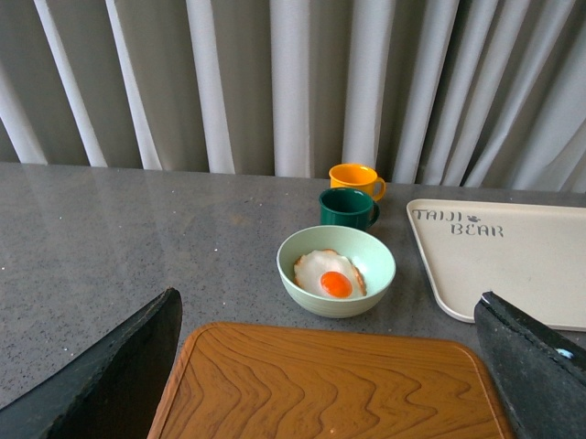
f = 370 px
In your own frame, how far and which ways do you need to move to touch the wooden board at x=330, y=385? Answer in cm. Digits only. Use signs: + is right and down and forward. 2.5, 21.1, 12.7
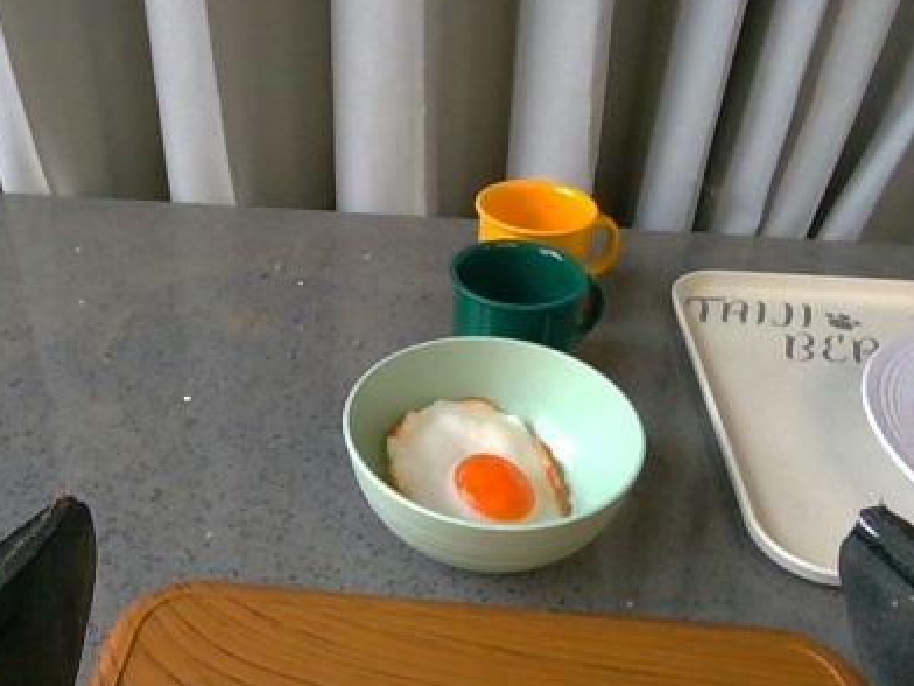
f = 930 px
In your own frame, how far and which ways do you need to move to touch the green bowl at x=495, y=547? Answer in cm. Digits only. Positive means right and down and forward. 3.8, 18.1, 19.2
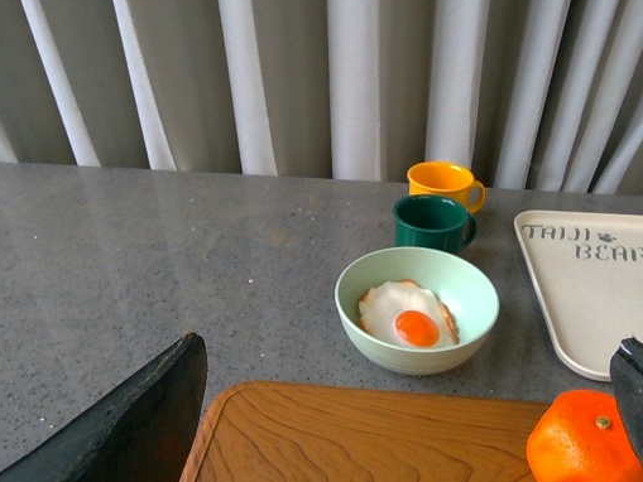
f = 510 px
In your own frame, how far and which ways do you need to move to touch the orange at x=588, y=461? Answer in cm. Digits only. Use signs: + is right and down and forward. 11.5, 16.6, 9.8
